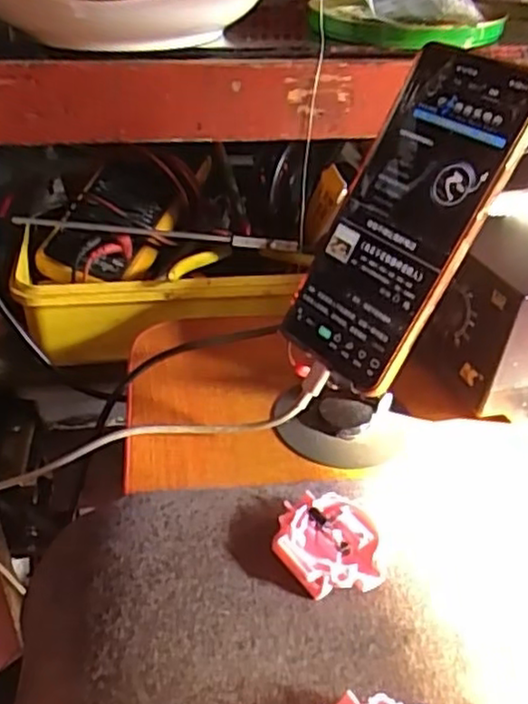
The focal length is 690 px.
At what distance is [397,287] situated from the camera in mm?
344

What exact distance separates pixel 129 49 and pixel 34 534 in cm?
47.8

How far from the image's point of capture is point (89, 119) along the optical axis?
0.412 meters

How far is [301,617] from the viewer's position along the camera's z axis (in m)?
0.297

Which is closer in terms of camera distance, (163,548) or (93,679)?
(93,679)

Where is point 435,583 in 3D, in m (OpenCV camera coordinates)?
(0.079, 0.107, 0.321)

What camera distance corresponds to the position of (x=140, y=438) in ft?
1.296

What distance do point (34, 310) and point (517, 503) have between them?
0.353 m

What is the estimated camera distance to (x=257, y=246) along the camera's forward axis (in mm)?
565

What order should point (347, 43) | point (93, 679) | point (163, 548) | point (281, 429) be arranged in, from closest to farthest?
point (93, 679) → point (163, 548) → point (281, 429) → point (347, 43)

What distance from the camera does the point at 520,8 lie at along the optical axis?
0.517m

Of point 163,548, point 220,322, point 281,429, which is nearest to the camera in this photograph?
point 163,548

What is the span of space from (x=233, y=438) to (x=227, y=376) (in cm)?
6.6

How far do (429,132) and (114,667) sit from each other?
11.24 inches

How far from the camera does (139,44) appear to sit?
0.404 meters

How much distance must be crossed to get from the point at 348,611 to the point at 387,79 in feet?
1.051

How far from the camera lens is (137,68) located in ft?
1.343

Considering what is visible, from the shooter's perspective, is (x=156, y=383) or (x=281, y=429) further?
(x=156, y=383)

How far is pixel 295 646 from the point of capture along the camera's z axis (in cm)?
28.5

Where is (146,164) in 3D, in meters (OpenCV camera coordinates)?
(-0.100, -0.158, 0.581)

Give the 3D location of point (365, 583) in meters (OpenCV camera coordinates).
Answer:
(0.045, 0.102, 0.305)

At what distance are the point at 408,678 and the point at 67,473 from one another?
51.4cm
